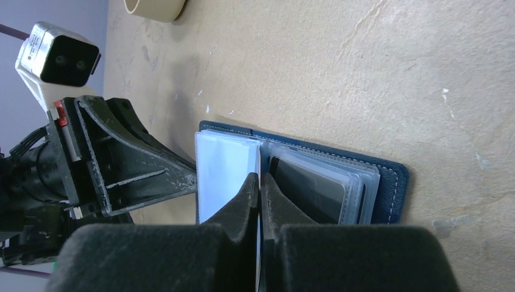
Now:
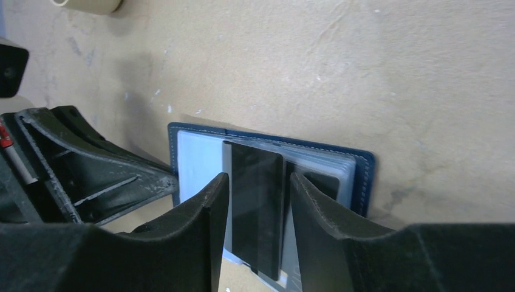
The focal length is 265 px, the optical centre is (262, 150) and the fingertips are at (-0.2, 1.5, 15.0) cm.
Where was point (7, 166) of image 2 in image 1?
[60, 142]
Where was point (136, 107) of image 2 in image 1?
[182, 108]
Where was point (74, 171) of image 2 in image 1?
[114, 157]
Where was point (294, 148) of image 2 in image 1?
[312, 153]
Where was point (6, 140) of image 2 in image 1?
[63, 120]
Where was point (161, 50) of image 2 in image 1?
[207, 52]
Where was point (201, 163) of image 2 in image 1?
[218, 163]
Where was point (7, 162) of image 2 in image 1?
[60, 139]
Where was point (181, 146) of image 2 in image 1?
[200, 144]
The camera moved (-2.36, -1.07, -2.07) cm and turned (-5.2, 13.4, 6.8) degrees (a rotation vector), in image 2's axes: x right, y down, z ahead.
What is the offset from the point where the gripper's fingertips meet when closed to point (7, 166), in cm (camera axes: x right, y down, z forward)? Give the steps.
Same point in image 1: (60, 142)
Lens distortion: small
Corrected for the turn = (60, 142) rotated by (5.2, -13.4, -6.8) degrees = (-64, 147)
Shift in x = -64 − 7 = -71 px
Pixels from centre = -64 − 262 = -326 px
Depth = (focal length × move right − pixels from centre × move ahead) ÷ shift = (265 × (-2.36) − (-326) × (-2.07)) ÷ (-71) = (-625.4 − 674.82) ÷ (-71) = -1300.22 ÷ (-71) = 18.3 cm
Right of the camera ≈ -17.9 cm
Down from the camera ≈ 1.1 cm
Offset = (right, down, depth) − fingertips = (-17.9, 1.1, 18.3) − (-0.2, 1.5, 15.0) = (-17.7, -0.4, 3.3) cm
Between the fingers? no
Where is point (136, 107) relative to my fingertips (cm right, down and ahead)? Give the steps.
Same point in image 1: (182, 108)
Lens distortion: small
Corrected for the turn = (182, 108) rotated by (5.2, -13.4, -6.8) degrees = (99, 92)
Shift in x = 99 − 136 = -37 px
Pixels from centre = 99 − 262 = -163 px
Depth = (focal length × move right − pixels from centre × move ahead) ÷ shift = (265 × (-2.36) − (-163) × (-2.07)) ÷ (-37) = (-625.4 − 337.41) ÷ (-37) = -962.81 ÷ (-37) = 26.0 cm
Right of the camera = (x − centre x) × depth ÷ focal length = (136 − 262) × 26.0 ÷ 265 = -12.4 cm
Down from the camera = (y − centre y) × depth ÷ focal length = (107 − 150) × 26.0 ÷ 265 = -4.2 cm
Offset = (right, down, depth) − fingertips = (-12.4, -4.2, 26.0) − (-0.2, 1.5, 15.0) = (-12.2, -5.7, 11.0) cm
Between the fingers? no
